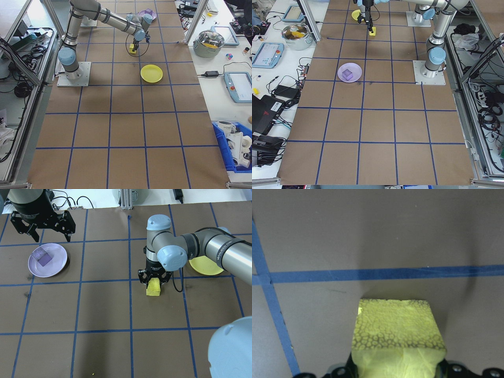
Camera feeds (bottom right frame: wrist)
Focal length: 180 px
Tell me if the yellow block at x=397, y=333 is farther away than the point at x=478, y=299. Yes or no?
No.
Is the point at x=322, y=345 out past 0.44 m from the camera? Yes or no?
No.
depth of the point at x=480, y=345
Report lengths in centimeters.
About 18.8 cm.
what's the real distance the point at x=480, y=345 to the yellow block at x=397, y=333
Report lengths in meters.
About 0.120 m.
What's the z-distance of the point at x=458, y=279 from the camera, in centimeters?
About 15.4 cm.
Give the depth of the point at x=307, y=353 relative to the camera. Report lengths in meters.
About 0.189 m.
